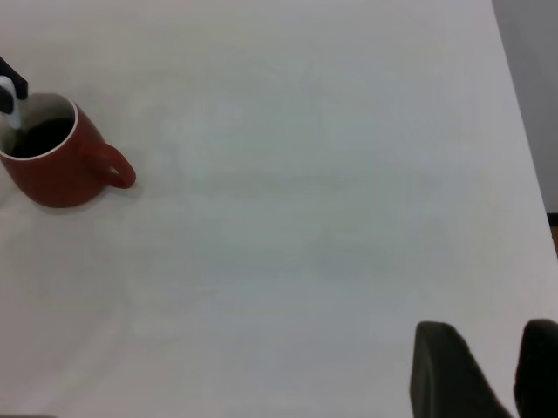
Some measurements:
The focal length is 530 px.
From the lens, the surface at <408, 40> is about 66 cm away.
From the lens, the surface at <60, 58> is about 66 cm away.
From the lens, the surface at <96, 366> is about 47 cm away.
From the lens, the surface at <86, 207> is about 55 cm away.
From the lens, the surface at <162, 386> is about 46 cm away.
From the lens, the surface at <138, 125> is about 61 cm away.
